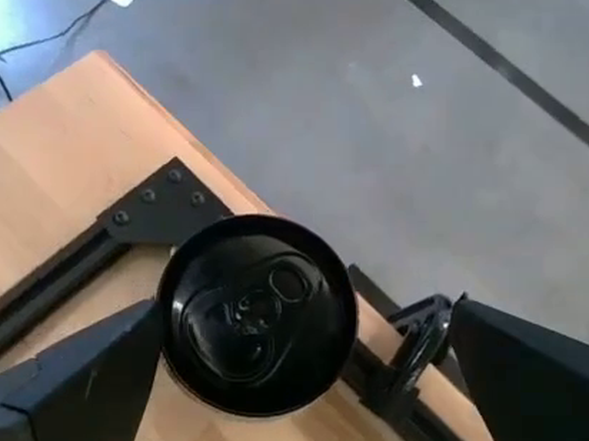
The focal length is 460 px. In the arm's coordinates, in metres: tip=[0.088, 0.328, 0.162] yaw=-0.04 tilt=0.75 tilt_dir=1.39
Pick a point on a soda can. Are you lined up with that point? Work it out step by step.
Soda can: at (258, 314)
Going straight down, the gripper lands at: (305, 332)
Gap right in the picture ≈ -0.012 m
Gap up in the picture ≈ 0.005 m
Picture right, in the arm's axes = (cos(yaw), sin(yaw)) = (cos(-0.04), sin(-0.04)) = (0.999, -0.040)
Picture up, in the arm's axes = (-sin(yaw), cos(yaw)) = (0.040, 0.999)
Move = gap right × picture right + gap up × picture up = -0.012 × (0.999, -0.040) + 0.005 × (0.040, 0.999) = (-0.012, 0.005) m
Target = tip + move = (0.088, 0.328) + (-0.012, 0.005) = (0.076, 0.333) m
Distance to move = √((-0.012)² + 0.005²) = 0.013 m
Lined up (within 0.02 m)? 0.013 < 0.02, so yes
